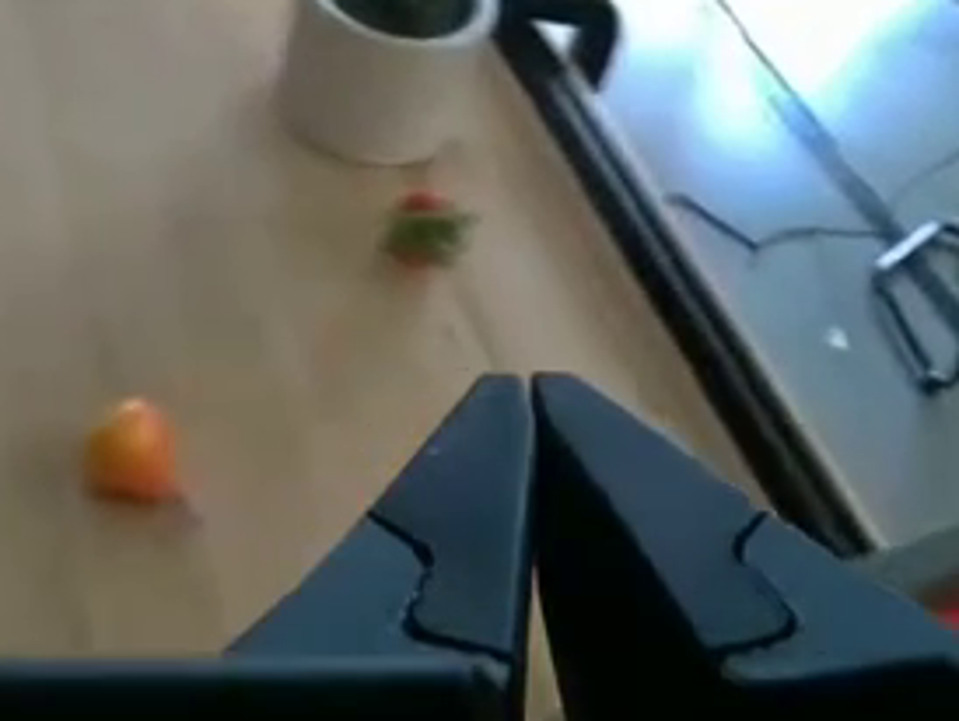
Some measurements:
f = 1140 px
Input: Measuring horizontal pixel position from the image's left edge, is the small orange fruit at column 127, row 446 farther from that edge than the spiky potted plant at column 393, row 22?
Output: No.
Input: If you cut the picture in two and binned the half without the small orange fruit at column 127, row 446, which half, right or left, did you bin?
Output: Right.
